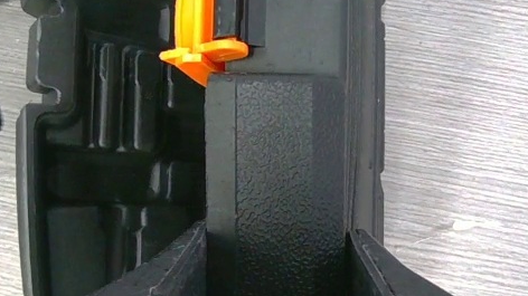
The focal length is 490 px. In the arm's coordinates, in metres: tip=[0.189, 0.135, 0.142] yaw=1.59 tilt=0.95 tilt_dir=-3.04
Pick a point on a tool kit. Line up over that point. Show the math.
Tool kit: at (206, 260)
Where the gripper would land: (280, 238)
Offset right in the picture ≈ -0.017 m
Offset up in the picture ≈ -0.005 m
Picture right, in the arm's axes = (cos(yaw), sin(yaw)) = (cos(1.59), sin(1.59)) = (-0.019, 1.000)
Picture up, in the arm's axes = (-sin(yaw), cos(yaw)) = (-1.000, -0.019)
Move = offset right × picture right + offset up × picture up = -0.017 × (-0.019, 1.000) + (-0.005) × (-1.000, -0.019) = (0.005, -0.017) m
New position = tip + move = (0.189, 0.135) + (0.005, -0.017) = (0.194, 0.118) m
Distance to move = √(0.005² + (-0.017)²) = 0.018 m
Lined up before the move (within 0.02 m)? 0.018 < 0.02, so yes
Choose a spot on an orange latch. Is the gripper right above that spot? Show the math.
Orange latch: at (199, 54)
Where the gripper would land: (280, 238)
Offset right in the picture ≈ -0.018 m
Offset up in the picture ≈ 0.049 m
Picture right, in the arm's axes = (cos(yaw), sin(yaw)) = (cos(1.59), sin(1.59)) = (-0.019, 1.000)
Picture up, in the arm's axes = (-sin(yaw), cos(yaw)) = (-1.000, -0.019)
Move = offset right × picture right + offset up × picture up = -0.018 × (-0.019, 1.000) + 0.049 × (-1.000, -0.019) = (-0.049, -0.019) m
New position = tip + move = (0.189, 0.135) + (-0.049, -0.019) = (0.140, 0.116) m
Distance to move = √((-0.049)² + (-0.019)²) = 0.053 m
Lined up (within 0.02 m)? 0.053 ≥ 0.02, so no
